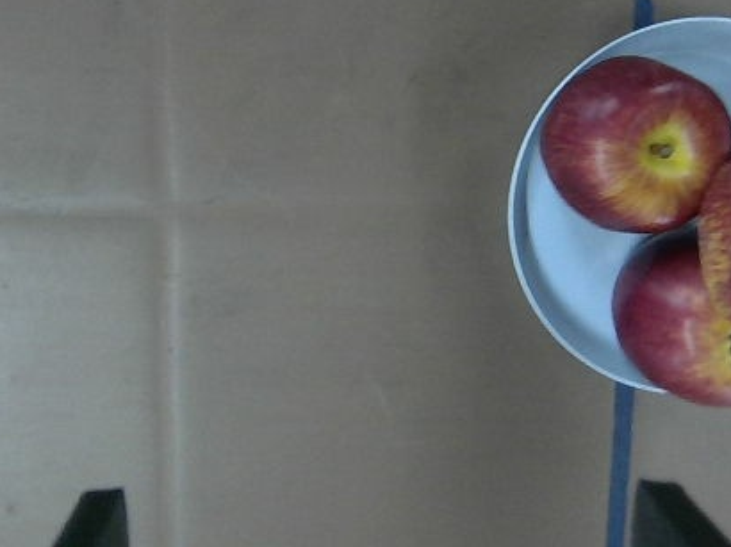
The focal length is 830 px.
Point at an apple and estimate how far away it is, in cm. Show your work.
Position in the image: (637, 136)
Endpoints: (593, 222), (671, 67)
Span in pixels = √((671 - 593)² + (222 - 67)²) = 174 px
Real span ≈ 7.0 cm
Depth = focal length · real span / span in pixels = 830 · 7.0 / 174 = 33.4 cm
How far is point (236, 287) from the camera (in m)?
0.412
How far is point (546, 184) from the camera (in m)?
0.397
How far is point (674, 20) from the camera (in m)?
0.376
